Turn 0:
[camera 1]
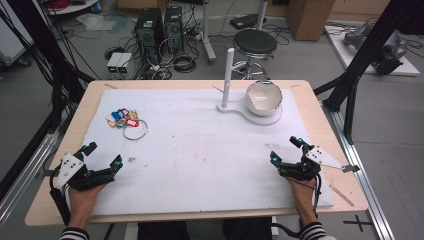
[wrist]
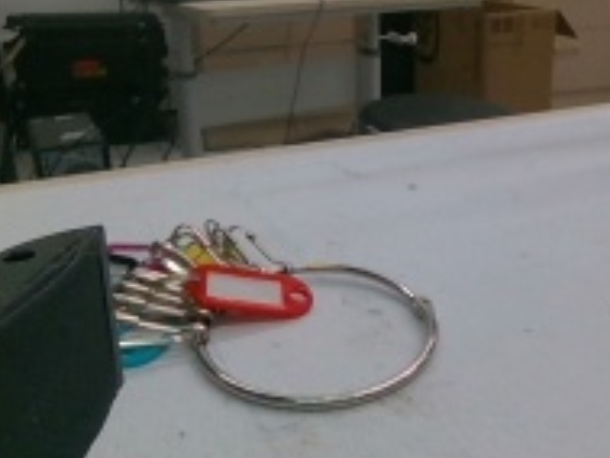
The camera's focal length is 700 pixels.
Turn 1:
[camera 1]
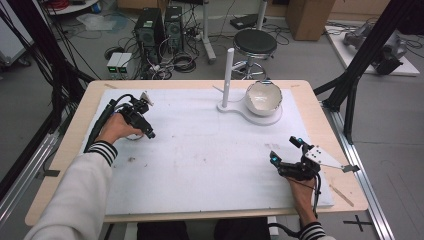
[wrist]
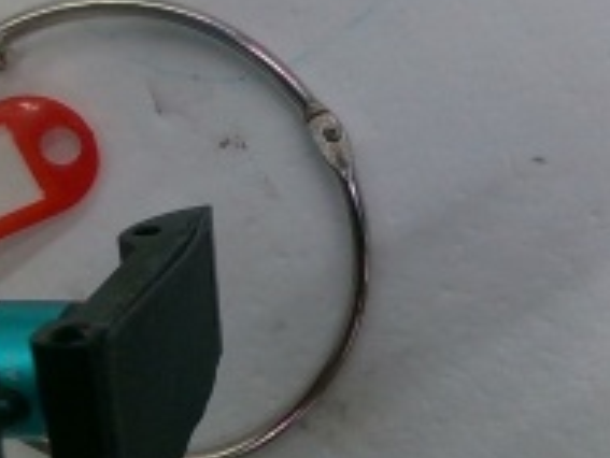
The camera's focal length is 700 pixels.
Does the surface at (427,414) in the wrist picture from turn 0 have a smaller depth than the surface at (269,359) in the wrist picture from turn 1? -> no
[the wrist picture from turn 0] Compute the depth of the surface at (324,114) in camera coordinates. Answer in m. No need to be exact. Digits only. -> 2.1
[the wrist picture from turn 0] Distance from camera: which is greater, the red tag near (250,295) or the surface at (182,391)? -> red tag near (250,295)
